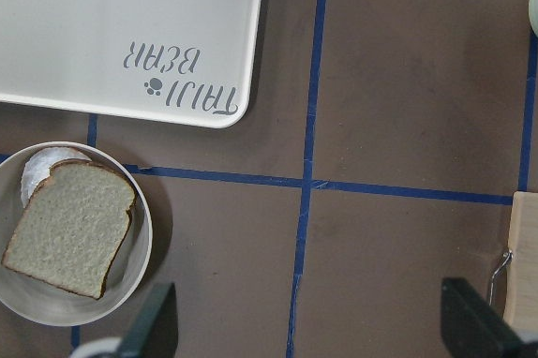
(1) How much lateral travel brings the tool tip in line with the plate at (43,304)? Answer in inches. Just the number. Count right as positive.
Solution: -10.6
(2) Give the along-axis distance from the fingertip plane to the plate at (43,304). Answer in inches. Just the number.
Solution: 12.1
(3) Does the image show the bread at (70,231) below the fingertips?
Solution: no
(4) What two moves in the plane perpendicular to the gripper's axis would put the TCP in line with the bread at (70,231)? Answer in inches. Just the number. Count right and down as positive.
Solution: (-9.1, 3.0)
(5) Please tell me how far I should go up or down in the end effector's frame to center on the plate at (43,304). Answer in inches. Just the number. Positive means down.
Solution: 6.3
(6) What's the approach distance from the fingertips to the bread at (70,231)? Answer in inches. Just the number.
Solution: 11.8
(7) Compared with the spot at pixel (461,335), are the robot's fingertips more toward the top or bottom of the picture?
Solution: top
